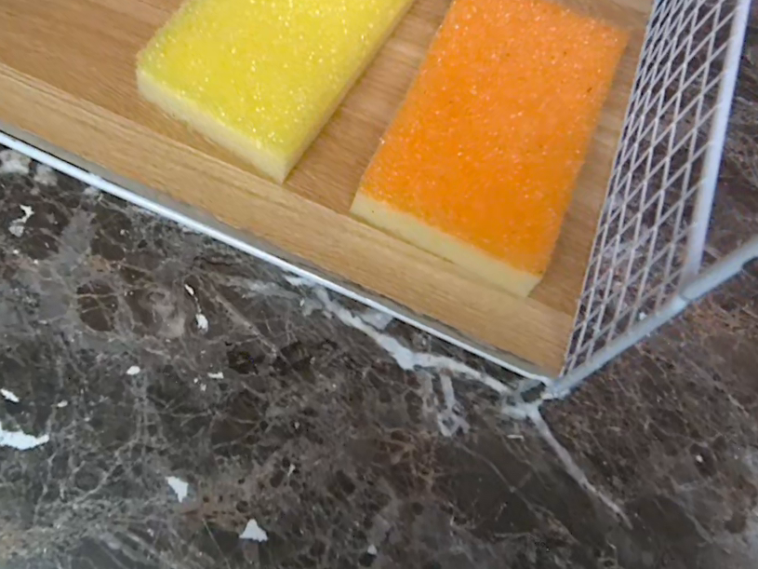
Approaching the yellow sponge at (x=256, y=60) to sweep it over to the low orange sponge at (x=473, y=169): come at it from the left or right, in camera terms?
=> left
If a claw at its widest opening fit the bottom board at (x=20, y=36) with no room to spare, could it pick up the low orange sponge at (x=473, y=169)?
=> yes
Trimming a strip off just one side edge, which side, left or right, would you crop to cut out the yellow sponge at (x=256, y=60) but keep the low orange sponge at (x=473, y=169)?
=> left
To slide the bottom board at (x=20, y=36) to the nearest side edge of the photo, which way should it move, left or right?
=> left
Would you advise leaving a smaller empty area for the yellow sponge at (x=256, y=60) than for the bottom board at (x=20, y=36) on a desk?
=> yes
